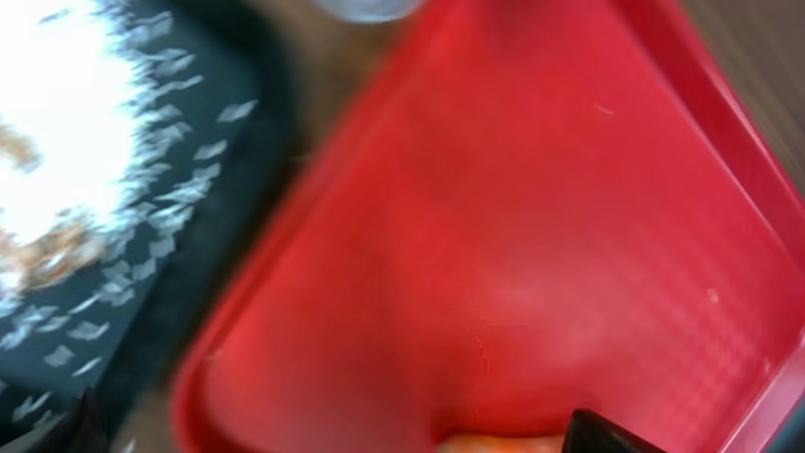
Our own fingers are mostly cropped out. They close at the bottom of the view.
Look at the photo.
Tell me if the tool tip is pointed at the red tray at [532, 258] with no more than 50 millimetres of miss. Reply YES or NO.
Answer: NO
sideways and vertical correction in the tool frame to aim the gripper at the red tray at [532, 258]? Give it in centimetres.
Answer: 10.3 to the right and 3.8 down
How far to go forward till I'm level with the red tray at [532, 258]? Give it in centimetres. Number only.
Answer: 15.8
